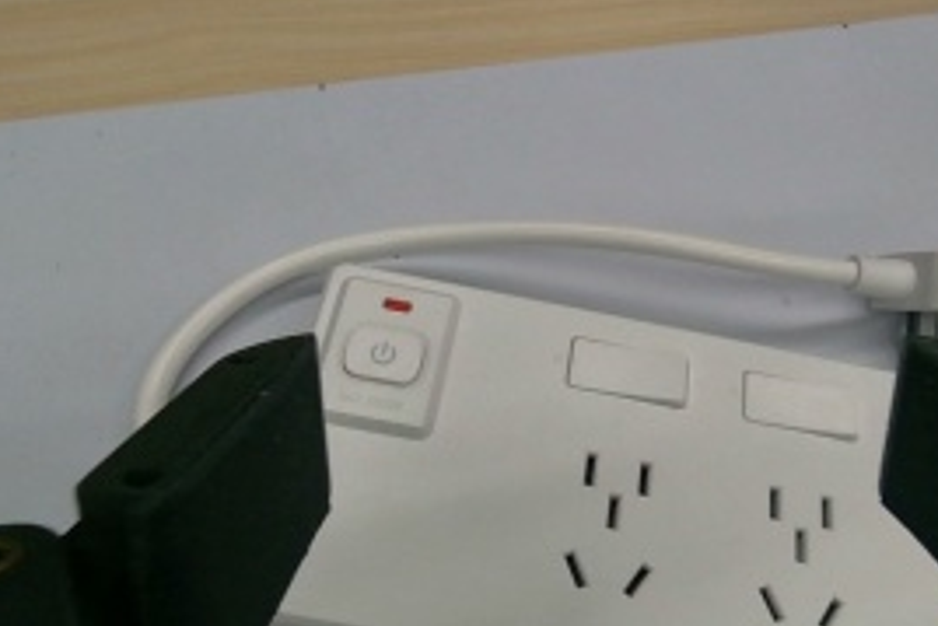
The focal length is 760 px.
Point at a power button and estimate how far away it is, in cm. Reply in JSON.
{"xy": [383, 347], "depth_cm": 17.8}
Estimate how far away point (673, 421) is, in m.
0.182
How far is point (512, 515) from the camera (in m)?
0.167
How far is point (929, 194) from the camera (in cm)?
26.1
